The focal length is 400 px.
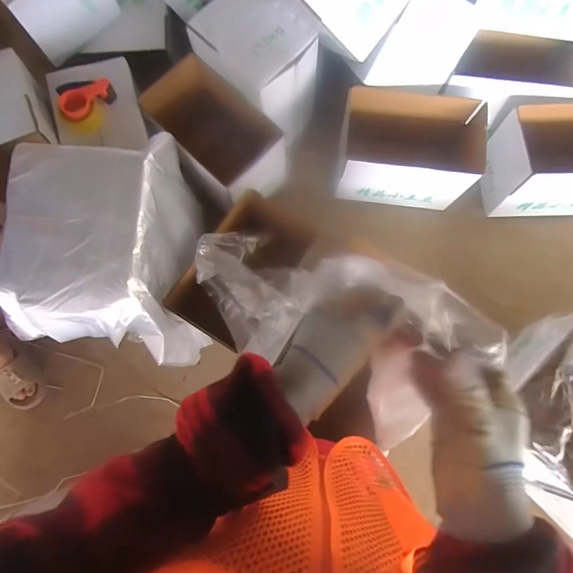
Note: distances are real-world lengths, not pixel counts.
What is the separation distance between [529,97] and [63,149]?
51.11 inches

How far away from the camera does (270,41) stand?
1111 mm

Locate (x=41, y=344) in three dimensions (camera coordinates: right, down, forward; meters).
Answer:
(-0.735, 0.173, 1.202)

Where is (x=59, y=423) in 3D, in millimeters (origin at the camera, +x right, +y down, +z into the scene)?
(-672, 406, 1188)

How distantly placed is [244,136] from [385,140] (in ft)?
1.922

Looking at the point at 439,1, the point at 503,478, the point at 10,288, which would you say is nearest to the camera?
the point at 503,478

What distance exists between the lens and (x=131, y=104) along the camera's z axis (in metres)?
1.229

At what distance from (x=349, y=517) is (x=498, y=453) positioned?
19.4 centimetres

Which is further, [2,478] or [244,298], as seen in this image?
[2,478]

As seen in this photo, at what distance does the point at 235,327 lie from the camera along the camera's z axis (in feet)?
3.577

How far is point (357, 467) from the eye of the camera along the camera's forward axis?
0.527 m

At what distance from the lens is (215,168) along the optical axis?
158.0 centimetres

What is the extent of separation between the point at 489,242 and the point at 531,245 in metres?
0.135

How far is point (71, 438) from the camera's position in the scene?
4.056 ft

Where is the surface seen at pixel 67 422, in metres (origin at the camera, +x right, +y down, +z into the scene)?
(-0.648, 0.402, 1.189)

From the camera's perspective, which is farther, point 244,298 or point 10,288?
point 244,298

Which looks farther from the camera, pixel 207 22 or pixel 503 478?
pixel 207 22

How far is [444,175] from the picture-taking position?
127.5 centimetres

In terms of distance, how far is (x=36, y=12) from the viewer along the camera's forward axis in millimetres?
1170

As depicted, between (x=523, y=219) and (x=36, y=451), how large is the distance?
1.733 meters

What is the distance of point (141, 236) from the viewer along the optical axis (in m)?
0.880

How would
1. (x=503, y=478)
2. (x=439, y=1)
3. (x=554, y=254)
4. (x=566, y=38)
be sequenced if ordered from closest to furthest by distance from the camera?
(x=503, y=478) → (x=439, y=1) → (x=566, y=38) → (x=554, y=254)

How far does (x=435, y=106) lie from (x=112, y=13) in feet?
3.579
